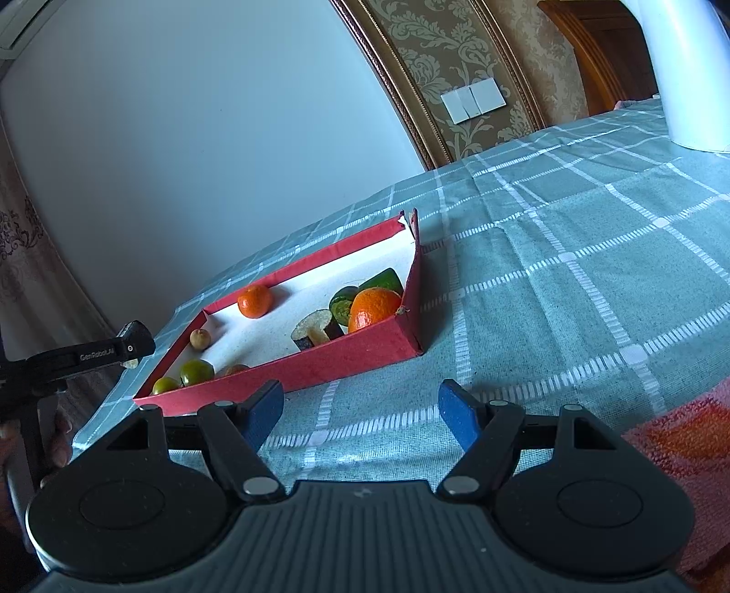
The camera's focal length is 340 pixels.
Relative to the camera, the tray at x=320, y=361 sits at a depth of 22.1 cm.
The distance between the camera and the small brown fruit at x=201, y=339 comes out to 40.3 cm.
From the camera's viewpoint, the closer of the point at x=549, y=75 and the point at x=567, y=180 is the point at x=567, y=180.
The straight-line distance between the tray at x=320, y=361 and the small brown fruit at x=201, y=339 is 25.5 cm.
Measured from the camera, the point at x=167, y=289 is 102.3 cm away.
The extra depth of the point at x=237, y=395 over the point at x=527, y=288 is 4.7 cm.
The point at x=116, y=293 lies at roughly 100.3 cm from the camera.
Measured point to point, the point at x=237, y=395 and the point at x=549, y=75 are 117.2 cm apart.
